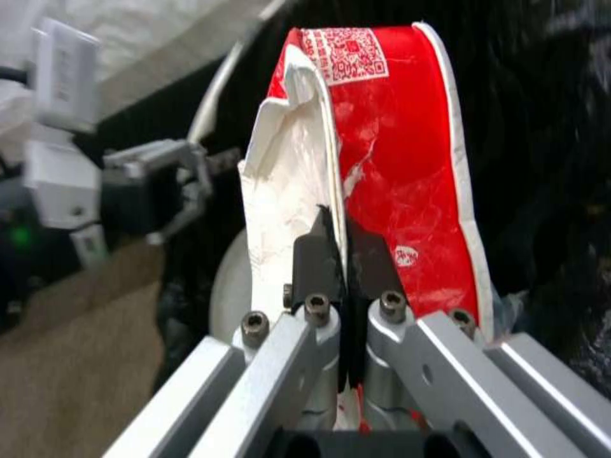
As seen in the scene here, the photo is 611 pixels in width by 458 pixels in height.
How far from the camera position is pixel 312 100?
0.144 m

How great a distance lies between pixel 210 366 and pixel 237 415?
0.016 m

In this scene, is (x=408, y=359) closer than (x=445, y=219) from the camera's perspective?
Yes

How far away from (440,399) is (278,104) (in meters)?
0.115

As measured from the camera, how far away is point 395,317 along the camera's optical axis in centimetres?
9.1

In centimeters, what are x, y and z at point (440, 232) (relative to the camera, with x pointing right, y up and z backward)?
(6.4, -0.3, -15.1)

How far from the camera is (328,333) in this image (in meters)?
0.091

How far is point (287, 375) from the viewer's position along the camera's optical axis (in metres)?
0.072

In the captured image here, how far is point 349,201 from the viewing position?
15.4 cm

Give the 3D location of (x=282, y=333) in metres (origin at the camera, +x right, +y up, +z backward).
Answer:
(-0.007, -0.021, -0.080)

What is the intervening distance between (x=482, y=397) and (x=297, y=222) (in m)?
0.104

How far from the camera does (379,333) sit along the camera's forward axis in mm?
91

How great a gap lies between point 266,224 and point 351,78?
0.070 meters

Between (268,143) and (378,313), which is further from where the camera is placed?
(268,143)

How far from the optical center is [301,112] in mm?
149

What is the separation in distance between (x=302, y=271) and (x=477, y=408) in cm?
6.0

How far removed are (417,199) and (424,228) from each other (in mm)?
11

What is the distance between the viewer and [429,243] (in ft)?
0.492

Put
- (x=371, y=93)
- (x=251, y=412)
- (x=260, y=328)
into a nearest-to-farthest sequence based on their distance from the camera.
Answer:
(x=251, y=412) → (x=260, y=328) → (x=371, y=93)

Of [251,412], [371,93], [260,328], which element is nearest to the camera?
[251,412]

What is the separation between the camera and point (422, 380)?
0.264ft

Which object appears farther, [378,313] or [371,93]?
[371,93]

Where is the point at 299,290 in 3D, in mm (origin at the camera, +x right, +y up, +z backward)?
(-3, -16, -102)
